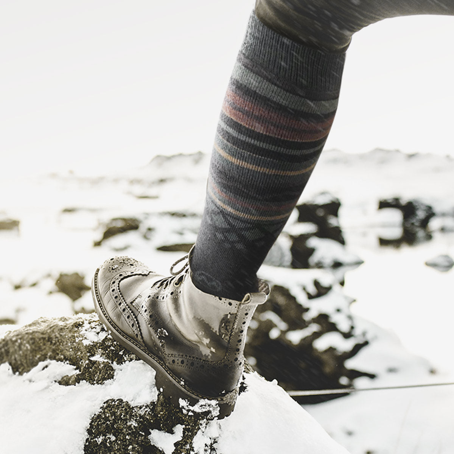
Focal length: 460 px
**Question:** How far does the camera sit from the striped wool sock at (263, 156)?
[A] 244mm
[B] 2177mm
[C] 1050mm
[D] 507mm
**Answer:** D

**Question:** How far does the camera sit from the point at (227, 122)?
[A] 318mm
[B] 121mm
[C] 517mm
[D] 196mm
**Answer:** C

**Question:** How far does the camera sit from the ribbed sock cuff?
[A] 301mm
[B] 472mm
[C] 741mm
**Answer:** B

